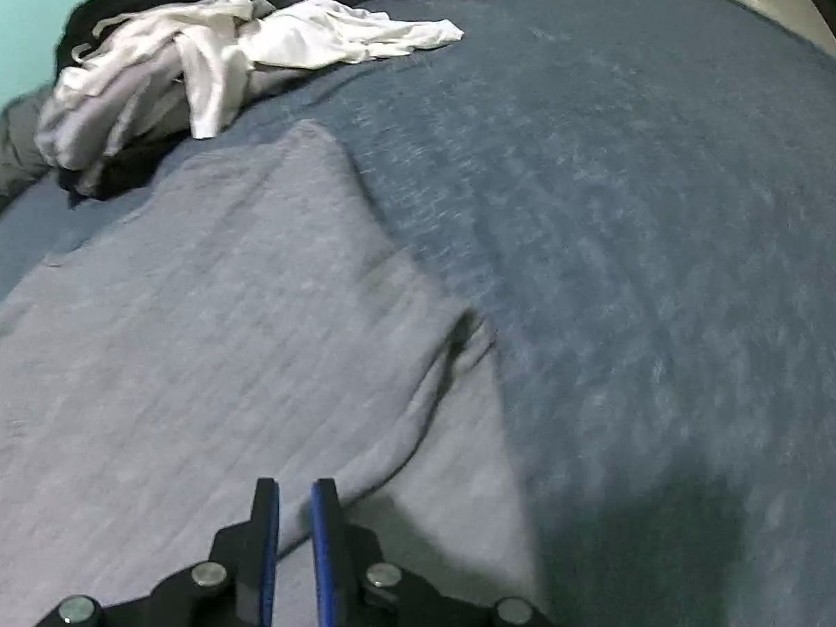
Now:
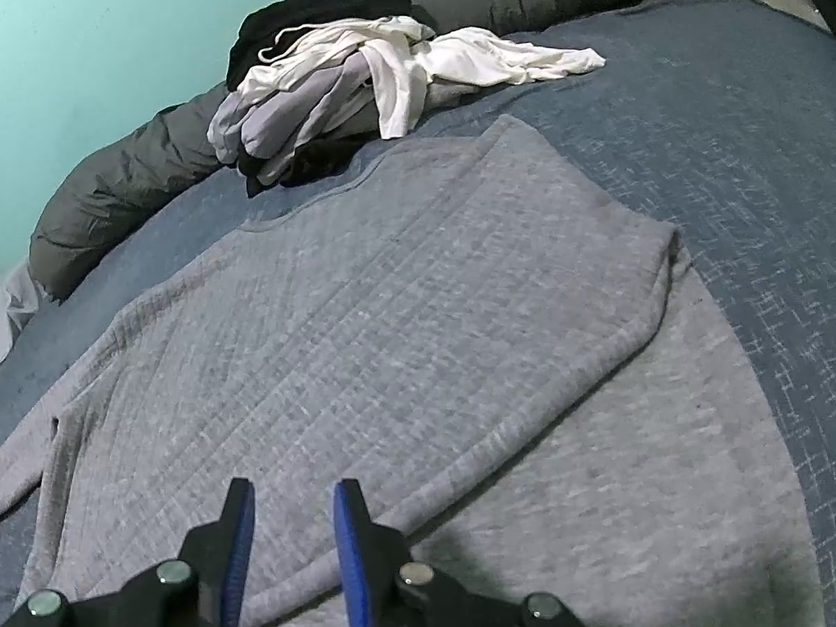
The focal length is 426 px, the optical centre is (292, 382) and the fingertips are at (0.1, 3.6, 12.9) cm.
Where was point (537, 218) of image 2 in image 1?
[293, 283]
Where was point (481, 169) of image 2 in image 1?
[257, 201]
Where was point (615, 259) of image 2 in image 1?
[368, 359]
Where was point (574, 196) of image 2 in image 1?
[338, 256]
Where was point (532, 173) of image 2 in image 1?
[304, 213]
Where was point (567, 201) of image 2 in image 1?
[327, 264]
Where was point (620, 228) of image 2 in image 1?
[386, 308]
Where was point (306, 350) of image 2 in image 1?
[74, 435]
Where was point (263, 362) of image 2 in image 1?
[46, 443]
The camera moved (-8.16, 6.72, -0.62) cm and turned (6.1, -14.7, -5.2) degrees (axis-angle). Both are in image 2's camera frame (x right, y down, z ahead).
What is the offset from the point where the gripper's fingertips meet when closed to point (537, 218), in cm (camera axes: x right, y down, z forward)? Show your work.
Same point in image 1: (293, 283)
Lens distortion: too large to triangulate
Estimated depth ≈ 18.9 cm
Right of the camera ≈ 13.2 cm
Down from the camera ≈ -8.8 cm
Offset = (right, down, depth) - fingertips = (13.2, -8.8, 18.9) - (0.1, 3.6, 12.9) = (13.1, -12.4, 6.0) cm
Between the fingers? no
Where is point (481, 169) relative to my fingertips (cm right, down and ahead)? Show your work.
Same point in image 1: (257, 201)
Lens distortion: too large to triangulate
Estimated depth ≈ 24.6 cm
Right of the camera ≈ 13.1 cm
Down from the camera ≈ -14.7 cm
Offset = (right, down, depth) - fingertips = (13.1, -14.7, 24.6) - (0.1, 3.6, 12.9) = (13.0, -18.3, 11.7) cm
Between the fingers? no
